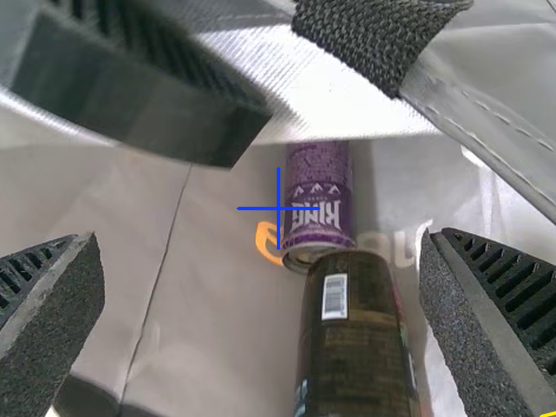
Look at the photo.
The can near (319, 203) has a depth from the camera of 33 cm.
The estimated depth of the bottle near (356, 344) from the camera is 26 cm.
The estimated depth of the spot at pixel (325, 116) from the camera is 13 cm.
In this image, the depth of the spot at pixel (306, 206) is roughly 33 cm.
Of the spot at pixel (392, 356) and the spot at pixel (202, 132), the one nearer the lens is the spot at pixel (202, 132).
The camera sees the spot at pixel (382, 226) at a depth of 37 cm.
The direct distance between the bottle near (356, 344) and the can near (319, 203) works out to 11 cm.
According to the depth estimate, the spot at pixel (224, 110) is 12 cm from the camera.
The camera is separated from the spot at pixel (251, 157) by 40 cm.
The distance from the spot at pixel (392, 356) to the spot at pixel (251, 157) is 21 cm.
